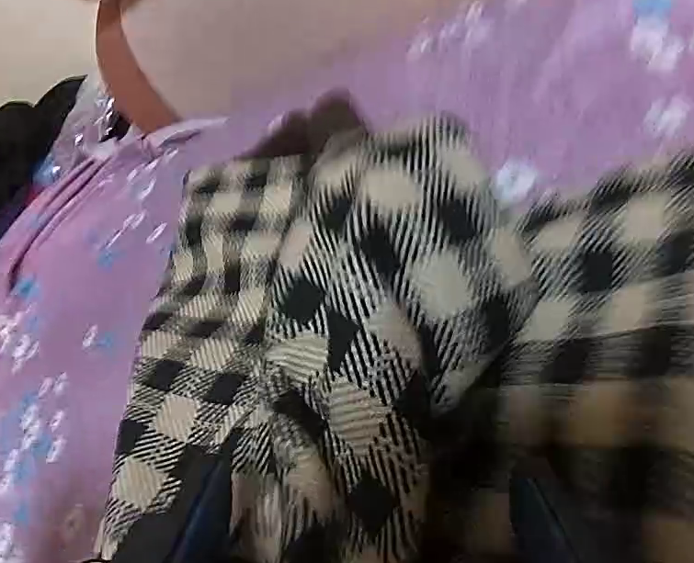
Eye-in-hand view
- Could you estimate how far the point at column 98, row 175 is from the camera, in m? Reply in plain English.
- From where the picture was taken, the point at column 98, row 175 is about 0.626 metres away.
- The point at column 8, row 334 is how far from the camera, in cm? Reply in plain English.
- In this image, the depth of the point at column 8, row 334 is roughly 56.6 centimetres.
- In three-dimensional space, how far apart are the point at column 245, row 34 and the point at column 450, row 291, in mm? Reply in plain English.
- The real-world distance between the point at column 245, row 34 and the point at column 450, row 291 is approximately 452 millimetres.
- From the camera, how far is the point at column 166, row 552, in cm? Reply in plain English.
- The z-distance from the camera to the point at column 166, row 552 is 8.2 centimetres.
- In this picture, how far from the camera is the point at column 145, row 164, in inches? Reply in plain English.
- From the lens, the point at column 145, row 164 is about 24.2 inches away.
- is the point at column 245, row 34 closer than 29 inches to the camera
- Yes.
